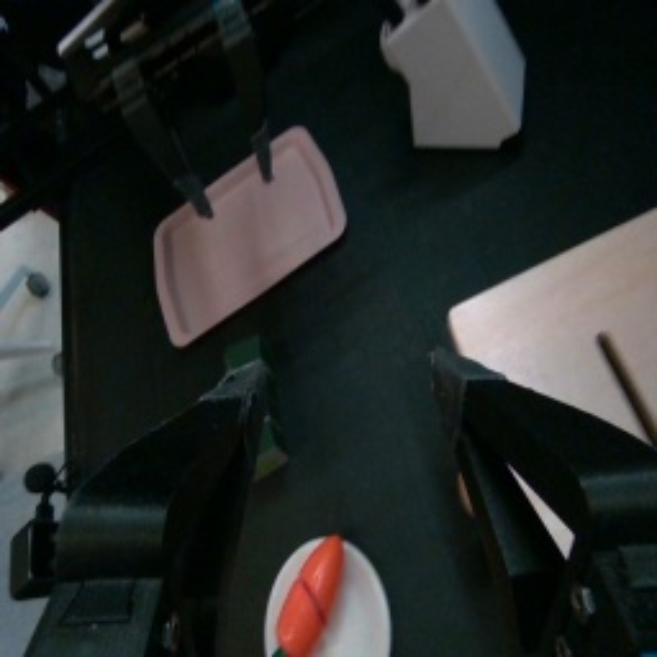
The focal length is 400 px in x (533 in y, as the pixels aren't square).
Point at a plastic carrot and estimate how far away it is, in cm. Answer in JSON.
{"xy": [306, 609], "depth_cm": 30.5}
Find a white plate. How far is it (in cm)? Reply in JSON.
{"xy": [360, 624], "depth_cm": 31.9}
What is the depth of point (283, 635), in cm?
30.1
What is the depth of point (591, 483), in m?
0.072
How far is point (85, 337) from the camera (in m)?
0.543
